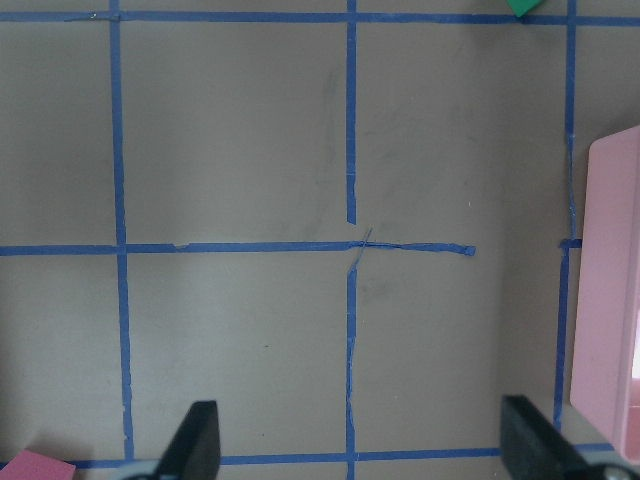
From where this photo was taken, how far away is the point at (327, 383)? It's roughly 0.508 meters from the lens.
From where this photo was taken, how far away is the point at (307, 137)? It's roughly 0.486 meters from the lens.
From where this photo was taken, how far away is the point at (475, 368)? It's roughly 0.513 meters from the lens.
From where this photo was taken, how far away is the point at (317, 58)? It's roughly 0.480 meters from the lens.
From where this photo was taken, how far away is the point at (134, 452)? It's roughly 0.505 meters from the lens.
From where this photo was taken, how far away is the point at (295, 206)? It's roughly 0.491 meters from the lens.
